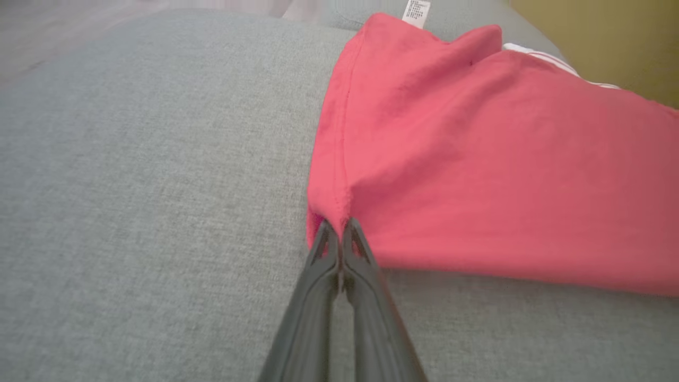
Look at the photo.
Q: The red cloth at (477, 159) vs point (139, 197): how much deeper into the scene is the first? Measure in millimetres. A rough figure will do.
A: roughly 45 mm
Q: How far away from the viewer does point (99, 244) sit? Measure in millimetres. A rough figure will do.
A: roughly 113 mm
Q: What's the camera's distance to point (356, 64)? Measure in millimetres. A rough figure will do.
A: roughly 224 mm
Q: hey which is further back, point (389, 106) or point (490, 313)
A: point (389, 106)
